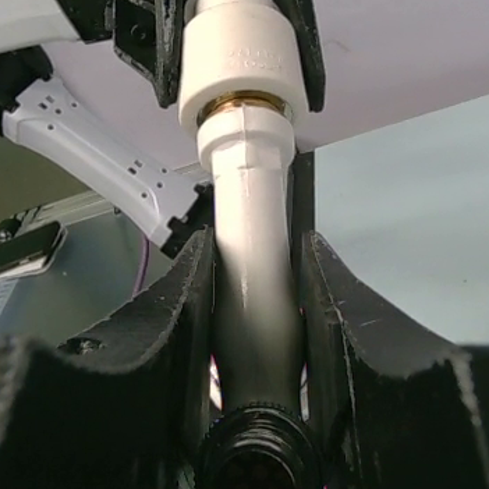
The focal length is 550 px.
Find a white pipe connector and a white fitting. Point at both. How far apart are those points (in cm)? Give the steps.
White pipe connector: pixel (243, 96), depth ≈ 15.1 cm
White fitting: pixel (240, 45), depth ≈ 15.2 cm
Difference in the image plane ≈ 1.5 cm
Depth difference = 15.2 - 15.1 = 0.1 cm
Distance = sqrt(difference in the image plane^2 + depth difference^2) = sqrt(1.5^2 + 0.1^2) = 1.5 cm
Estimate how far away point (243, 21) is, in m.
0.157
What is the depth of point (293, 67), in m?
0.157
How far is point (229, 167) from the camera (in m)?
0.143
